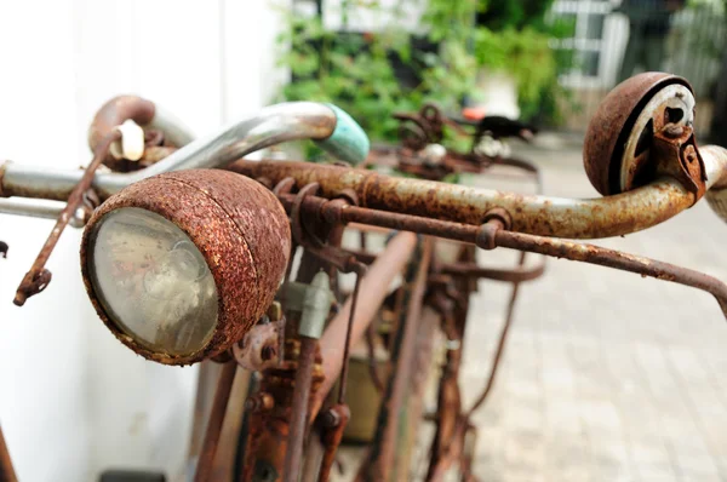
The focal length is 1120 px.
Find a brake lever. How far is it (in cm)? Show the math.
Position in the image: (64, 218)
Opposite edges: (18, 305), (116, 130)
Apparent size = sqrt((116 - 18)**2 + (305 - 130)**2) = 201 px
Physical size ~ 10.8 cm
Distance = focal length * physical size / apparent size = 1120 * 10.8 / 201 = 60.2 cm
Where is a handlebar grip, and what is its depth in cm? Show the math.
Position in the image: (347, 138)
Opposite edges: (331, 104), (356, 164)
Apparent size = sqrt((356 - 331)**2 + (164 - 104)**2) = 65 px
Physical size ~ 4.1 cm
Distance = focal length * physical size / apparent size = 1120 * 4.1 / 65 = 70.6 cm
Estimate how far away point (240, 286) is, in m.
0.521
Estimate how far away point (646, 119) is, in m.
0.603
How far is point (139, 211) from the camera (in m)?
0.528
